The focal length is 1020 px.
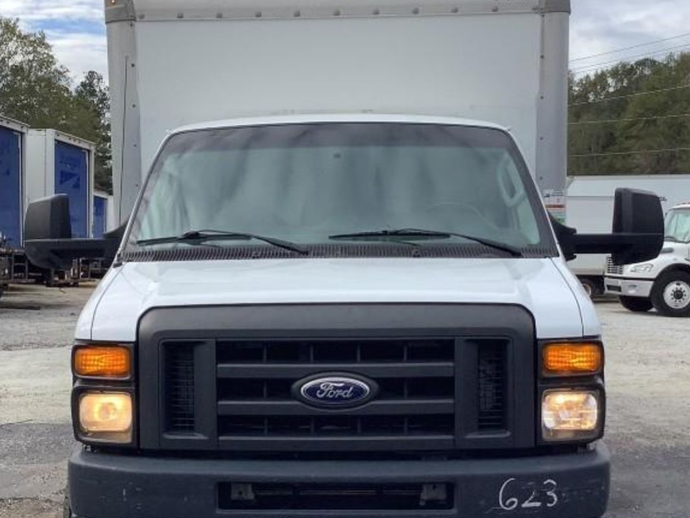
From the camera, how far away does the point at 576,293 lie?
3.82 m

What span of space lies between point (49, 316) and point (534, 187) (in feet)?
50.5

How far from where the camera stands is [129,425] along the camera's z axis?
3497mm

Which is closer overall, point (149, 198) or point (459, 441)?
point (459, 441)

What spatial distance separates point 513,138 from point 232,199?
1.59 meters

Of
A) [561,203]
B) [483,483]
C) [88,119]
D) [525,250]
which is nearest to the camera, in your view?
[483,483]

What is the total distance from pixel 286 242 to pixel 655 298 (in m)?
17.8

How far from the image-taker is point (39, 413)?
8437 millimetres

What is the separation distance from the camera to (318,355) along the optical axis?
11.4ft

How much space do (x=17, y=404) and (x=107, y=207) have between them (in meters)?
27.1

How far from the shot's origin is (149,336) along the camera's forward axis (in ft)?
11.5

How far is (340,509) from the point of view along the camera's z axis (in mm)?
3410

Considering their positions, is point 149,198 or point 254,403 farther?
point 149,198

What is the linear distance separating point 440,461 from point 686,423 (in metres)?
5.49

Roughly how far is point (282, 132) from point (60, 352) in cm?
886

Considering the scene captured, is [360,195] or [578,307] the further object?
[360,195]

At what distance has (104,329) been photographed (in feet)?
11.7

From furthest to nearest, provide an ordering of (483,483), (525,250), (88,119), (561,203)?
(88,119) > (561,203) > (525,250) > (483,483)

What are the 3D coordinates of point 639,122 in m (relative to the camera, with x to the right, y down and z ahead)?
(20.66, -9.50, 72.80)

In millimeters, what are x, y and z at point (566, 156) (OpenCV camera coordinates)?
(1386, -635, 6471)

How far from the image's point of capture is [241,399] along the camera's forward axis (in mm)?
3486

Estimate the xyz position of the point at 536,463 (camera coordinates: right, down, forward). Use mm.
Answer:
(651, 694, 3436)

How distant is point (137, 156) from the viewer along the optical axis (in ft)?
20.5
